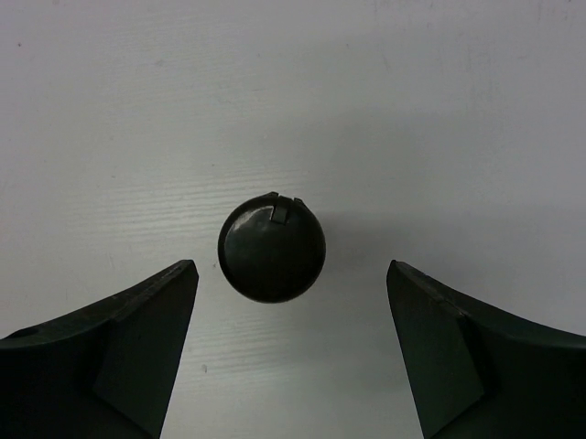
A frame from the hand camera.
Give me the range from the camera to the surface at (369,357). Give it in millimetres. ~232 millimetres
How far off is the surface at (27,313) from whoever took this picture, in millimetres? ~238 millimetres
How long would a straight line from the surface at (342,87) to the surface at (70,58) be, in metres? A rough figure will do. ~0.19 metres
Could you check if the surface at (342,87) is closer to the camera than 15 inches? Yep
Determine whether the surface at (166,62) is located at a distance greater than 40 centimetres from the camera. Nope
